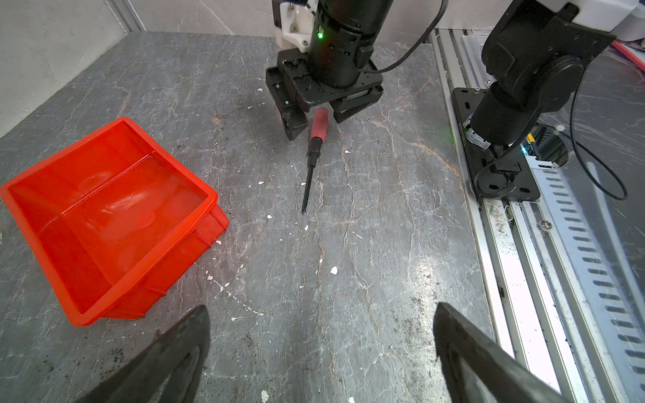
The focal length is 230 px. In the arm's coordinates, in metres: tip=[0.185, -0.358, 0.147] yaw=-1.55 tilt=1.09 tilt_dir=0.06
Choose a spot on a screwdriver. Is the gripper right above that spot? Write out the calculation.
Screwdriver: at (312, 160)
Going straight down, the gripper lands at: (331, 348)
Gap right in the image ≈ -0.018 m
Gap up in the image ≈ 0.194 m
Image right, in the arm's axes = (cos(yaw), sin(yaw)) = (cos(-1.55), sin(-1.55)) = (0.021, -1.000)
Image up, in the arm's axes = (-sin(yaw), cos(yaw)) = (1.000, 0.021)
Move = gap right × image right + gap up × image up = -0.018 × (0.021, -1.000) + 0.194 × (1.000, 0.021) = (0.194, 0.022) m
Target = tip + move = (0.185, -0.358) + (0.194, 0.022) = (0.379, -0.336) m
Length of the move = √(0.194² + 0.022²) = 0.195 m
Lined up (within 0.02 m)? 0.195 ≥ 0.02, so no
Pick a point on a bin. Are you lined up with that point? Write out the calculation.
Bin: at (115, 216)
Going straight down, the gripper lands at: (331, 348)
Gap right in the image ≈ -0.267 m
Gap up in the image ≈ 0.133 m
Image right, in the arm's axes = (cos(yaw), sin(yaw)) = (cos(-1.55), sin(-1.55)) = (0.021, -1.000)
Image up, in the arm's axes = (-sin(yaw), cos(yaw)) = (1.000, 0.021)
Move = gap right × image right + gap up × image up = -0.267 × (0.021, -1.000) + 0.133 × (1.000, 0.021) = (0.127, 0.270) m
Target = tip + move = (0.185, -0.358) + (0.127, 0.270) = (0.312, -0.088) m
Length of the move = √(0.127² + 0.270²) = 0.298 m
Lined up (within 0.02 m)? 0.298 ≥ 0.02, so no
